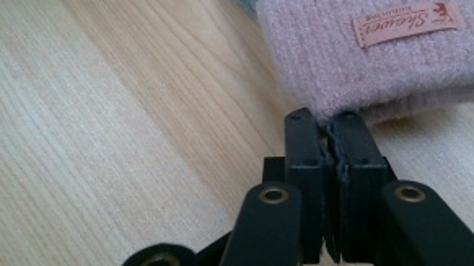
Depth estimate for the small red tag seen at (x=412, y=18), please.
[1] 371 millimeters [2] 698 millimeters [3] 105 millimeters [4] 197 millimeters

3

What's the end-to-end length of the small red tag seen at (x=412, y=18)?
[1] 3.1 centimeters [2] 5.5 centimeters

1

